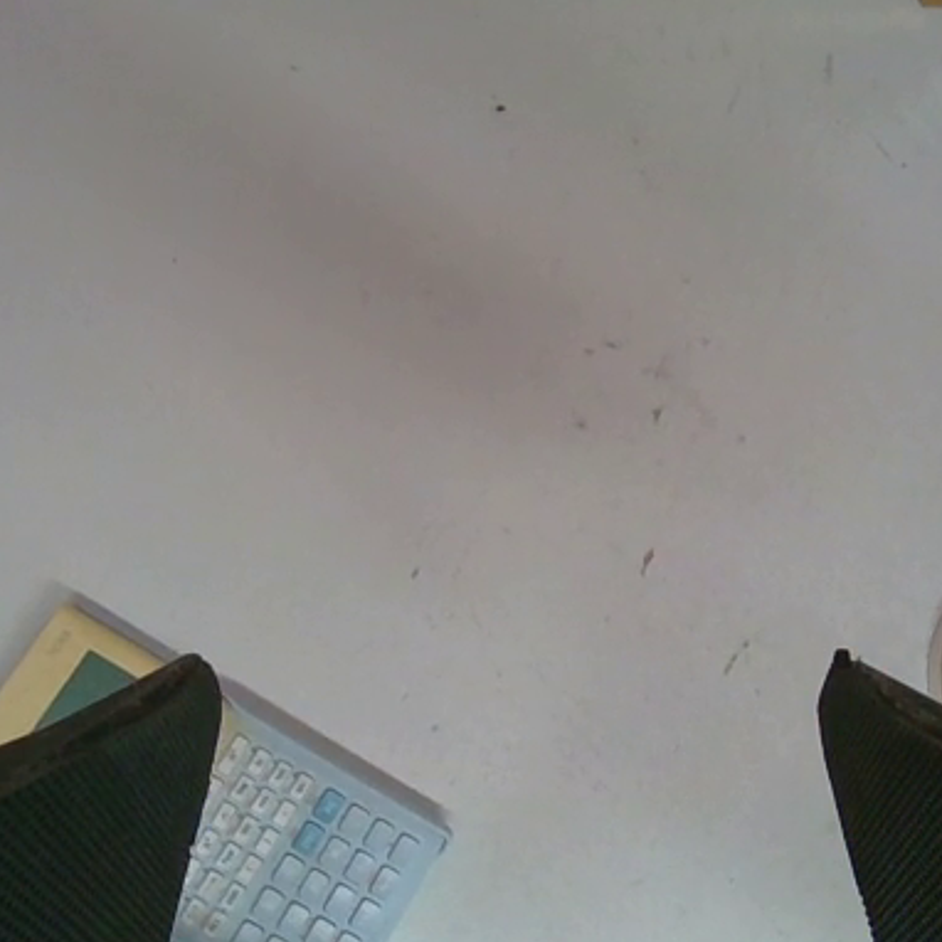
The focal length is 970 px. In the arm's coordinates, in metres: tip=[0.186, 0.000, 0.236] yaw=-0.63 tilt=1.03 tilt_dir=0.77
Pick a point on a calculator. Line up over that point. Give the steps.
Calculator: pixel (311, 856)
Going straight down, the gripper lands at: (357, 686)
Offset right in the picture ~ -0.016 m
Offset up in the picture ~ -0.061 m
Picture right, in the arm's axes = (cos(yaw), sin(yaw)) = (cos(-0.63), sin(-0.63)) = (0.808, -0.589)
Picture up, in the arm's axes = (-sin(yaw), cos(yaw)) = (0.589, 0.808)
Move = offset right * picture right + offset up * picture up = -0.016 * (0.808, -0.589) + (-0.061) * (0.589, 0.808) = (-0.049, -0.040) m
New position = tip + move = (0.186, 0.000) + (-0.049, -0.040) = (0.137, -0.040) m
Length of the move = sqrt((-0.049)**2 + (-0.040)**2) = 0.063 m
Already lined up (within 0.02 m)? 0.063 >= 0.02, so no
